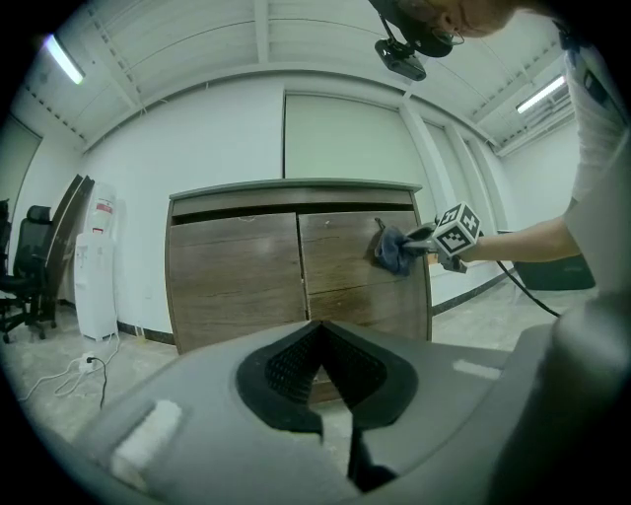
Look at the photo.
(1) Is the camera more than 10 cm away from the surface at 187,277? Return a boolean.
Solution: True
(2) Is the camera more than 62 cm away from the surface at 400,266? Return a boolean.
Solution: False
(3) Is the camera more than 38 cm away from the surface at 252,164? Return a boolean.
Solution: True
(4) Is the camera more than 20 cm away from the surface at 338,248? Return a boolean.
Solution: True
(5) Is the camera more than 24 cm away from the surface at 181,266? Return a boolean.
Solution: True
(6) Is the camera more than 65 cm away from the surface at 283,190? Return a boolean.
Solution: False
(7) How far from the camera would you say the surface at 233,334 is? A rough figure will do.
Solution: Measured from the camera, the surface at 233,334 is 31 cm away.
